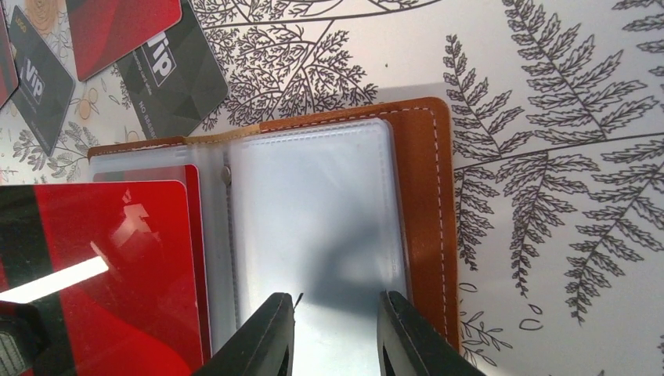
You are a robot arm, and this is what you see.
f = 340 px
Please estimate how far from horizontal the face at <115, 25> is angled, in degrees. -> 1
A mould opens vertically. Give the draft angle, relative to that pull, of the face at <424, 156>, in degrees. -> 72
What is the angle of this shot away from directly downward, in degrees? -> 29
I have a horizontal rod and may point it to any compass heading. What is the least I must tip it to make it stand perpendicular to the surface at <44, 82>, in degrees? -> 90
